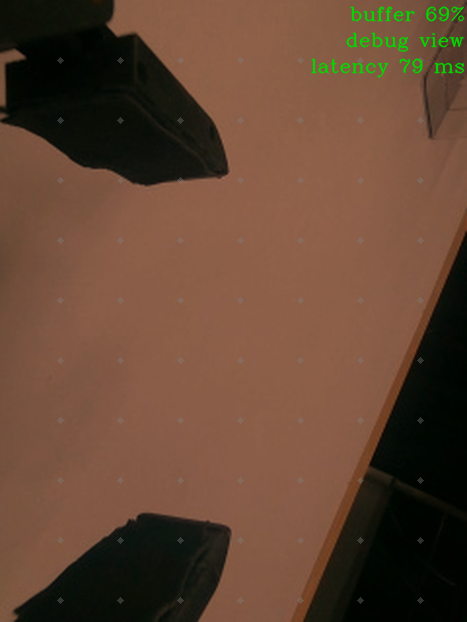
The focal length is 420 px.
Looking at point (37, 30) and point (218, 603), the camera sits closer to point (37, 30).
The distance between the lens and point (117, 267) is 6 inches.
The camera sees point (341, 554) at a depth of 61 inches.
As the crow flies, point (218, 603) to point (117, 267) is 9 inches.
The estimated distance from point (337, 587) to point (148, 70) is 71 inches.
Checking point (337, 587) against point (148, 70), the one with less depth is point (148, 70).
